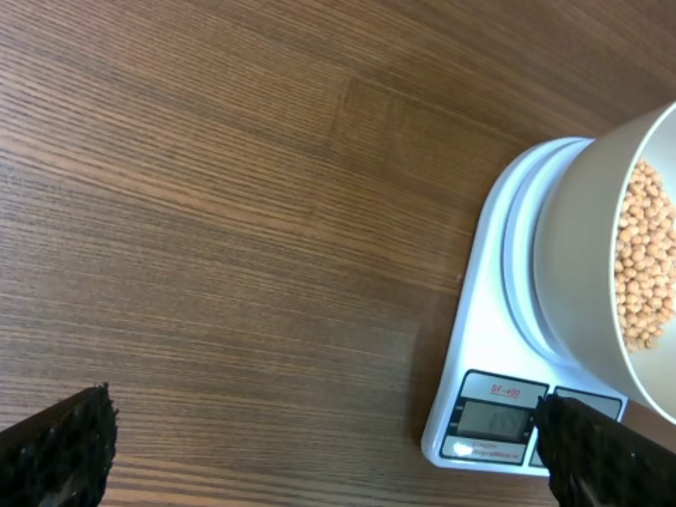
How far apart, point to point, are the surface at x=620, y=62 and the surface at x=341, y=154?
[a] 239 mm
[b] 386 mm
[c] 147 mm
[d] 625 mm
[a] 239 mm
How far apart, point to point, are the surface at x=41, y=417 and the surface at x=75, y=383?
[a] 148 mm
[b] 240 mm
[a] 148 mm
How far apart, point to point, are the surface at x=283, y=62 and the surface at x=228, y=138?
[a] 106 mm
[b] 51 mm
[b] 51 mm
